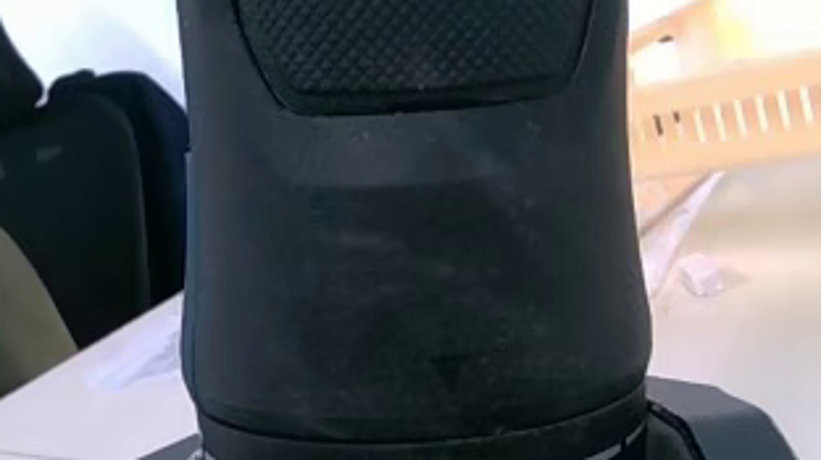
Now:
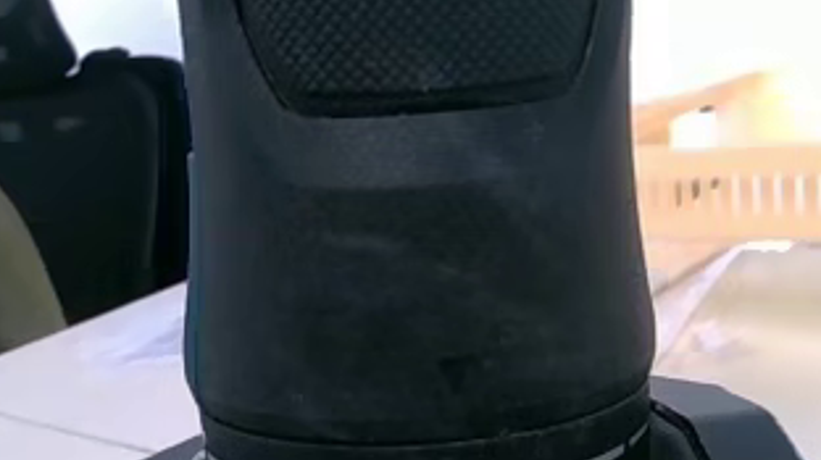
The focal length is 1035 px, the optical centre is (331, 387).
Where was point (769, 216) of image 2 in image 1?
[751, 138]
